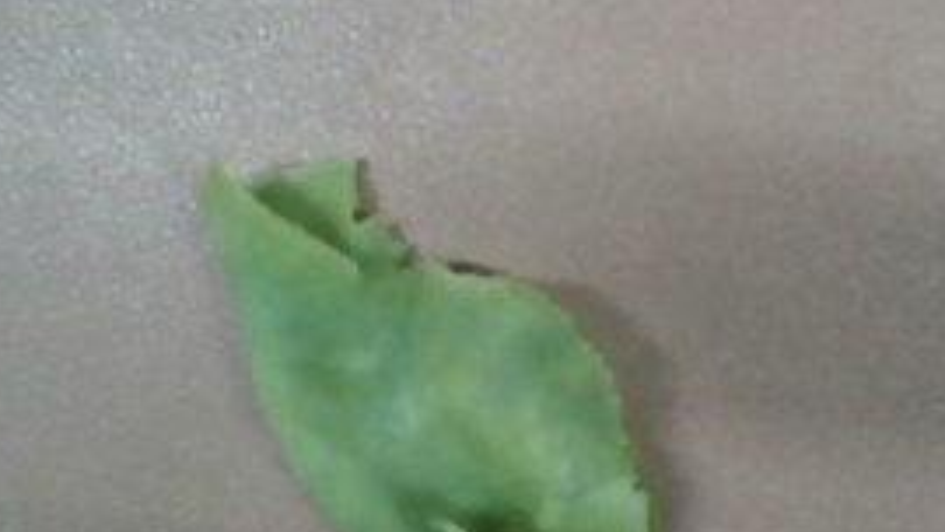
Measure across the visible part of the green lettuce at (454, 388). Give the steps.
Physical span ≈ 3.5 cm
Endpoints: (304, 482), (565, 319)
Span in the image = sqrt((565 - 304)^2 + (482 - 319)^2) = 308 px
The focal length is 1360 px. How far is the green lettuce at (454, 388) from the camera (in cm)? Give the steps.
Depth = focal length * physical span / span in the image = 1360 * 3.5 / 308 = 15.5 cm
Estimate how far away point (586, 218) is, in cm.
15.8
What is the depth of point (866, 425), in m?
0.16
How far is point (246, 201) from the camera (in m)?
0.16
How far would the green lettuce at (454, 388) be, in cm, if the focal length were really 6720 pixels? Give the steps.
Depth = focal length * physical span / span in the image = 6720 * 3.5 / 308 = 76.4 cm
